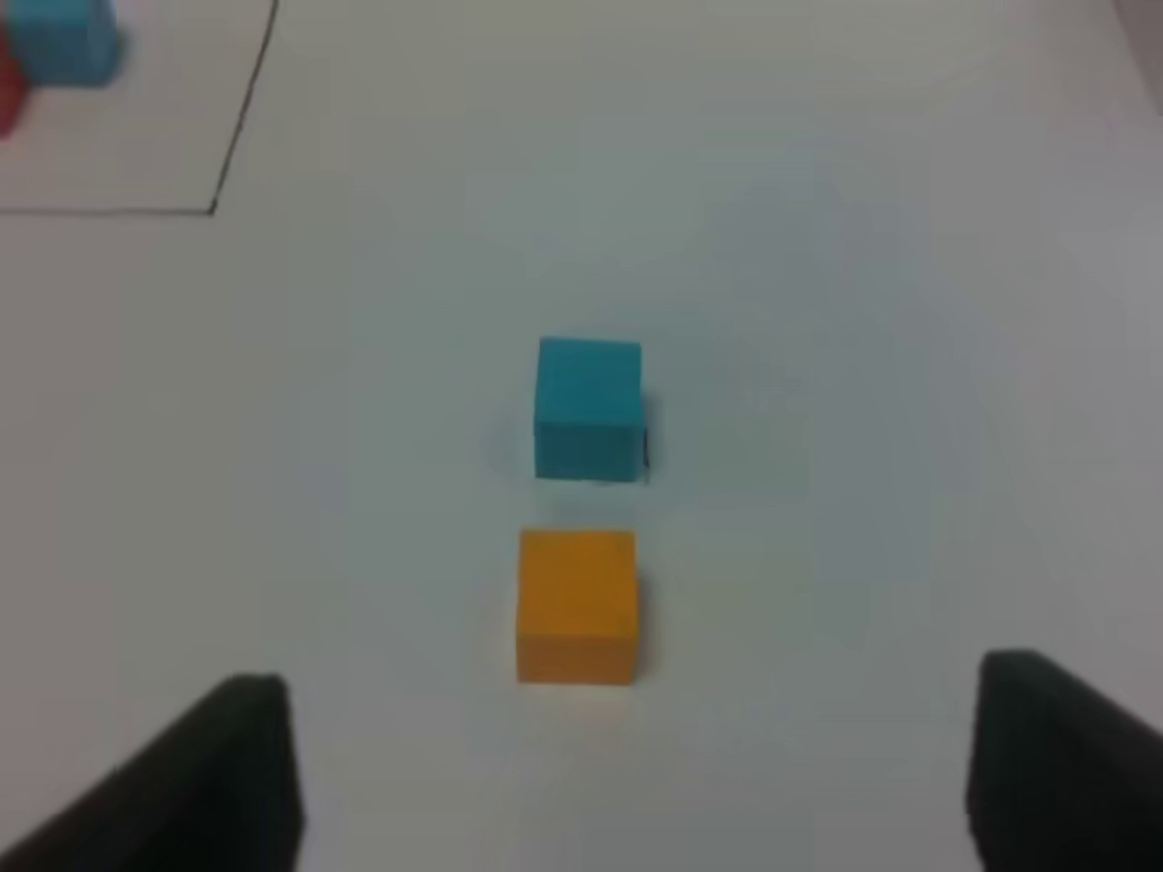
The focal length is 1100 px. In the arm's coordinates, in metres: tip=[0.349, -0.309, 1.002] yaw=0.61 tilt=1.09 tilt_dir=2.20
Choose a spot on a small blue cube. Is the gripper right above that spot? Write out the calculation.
Small blue cube: at (591, 409)
Where the gripper would land: below the image
Gap right in the image ≈ 0.002 m
Gap up in the image ≈ 0.222 m
Image right, in the arm's axes = (cos(yaw), sin(yaw)) = (cos(0.61), sin(0.61)) = (0.820, 0.573)
Image up, in the arm's axes = (-sin(yaw), cos(yaw)) = (-0.573, 0.820)
Move = gap right * image right + gap up * image up = 0.002 * (0.820, 0.573) + 0.222 * (-0.573, 0.820) = (-0.126, 0.183) m
Target = tip + move = (0.349, -0.309) + (-0.126, 0.183) = (0.223, -0.126) m
Distance to move = sqrt((-0.126)^2 + 0.183^2) = 0.222 m
Lined up (within 0.02 m)? 0.222 >= 0.02, so no
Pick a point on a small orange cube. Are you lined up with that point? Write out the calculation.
Small orange cube: at (578, 605)
Where the gripper would land: below the image
Gap right in the image ≈ -0.004 m
Gap up in the image ≈ 0.139 m
Image right, in the arm's axes = (cos(yaw), sin(yaw)) = (cos(0.61), sin(0.61)) = (0.820, 0.573)
Image up, in the arm's axes = (-sin(yaw), cos(yaw)) = (-0.573, 0.820)
Move = gap right * image right + gap up * image up = -0.004 * (0.820, 0.573) + 0.139 * (-0.573, 0.820) = (-0.083, 0.112) m
Target = tip + move = (0.349, -0.309) + (-0.083, 0.112) = (0.266, -0.197) m
Distance to move = sqrt((-0.083)^2 + 0.112^2) = 0.139 m
Lined up (within 0.02 m)? 0.139 >= 0.02, so no
